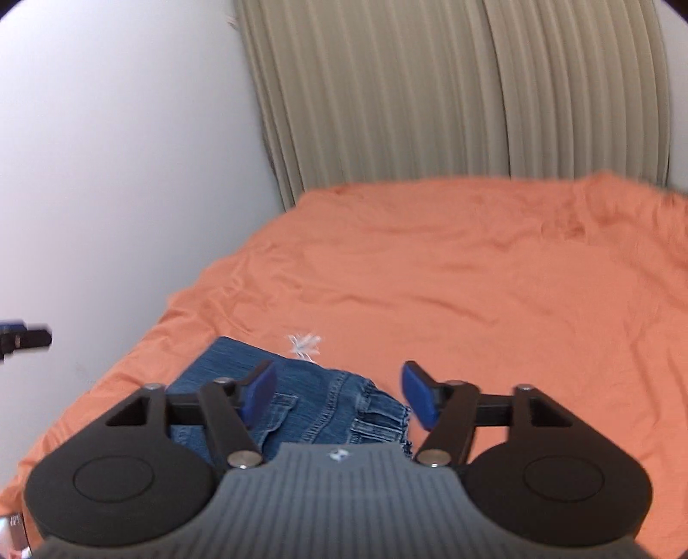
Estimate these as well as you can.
depth of pixel (502, 138): 52.9 in
nearer to lens (pixel (291, 359) / pixel (107, 269)): pixel (291, 359)
straight-line distance pixel (164, 277) to pixel (272, 245): 25.0 in
pixel (280, 36) distance to camera: 50.9 in
more distant: pixel (164, 277) or pixel (272, 245): pixel (164, 277)
pixel (201, 159) distance to camera: 50.5 in
point-to-point distance pixel (502, 138)–pixel (280, 36): 50.6 in
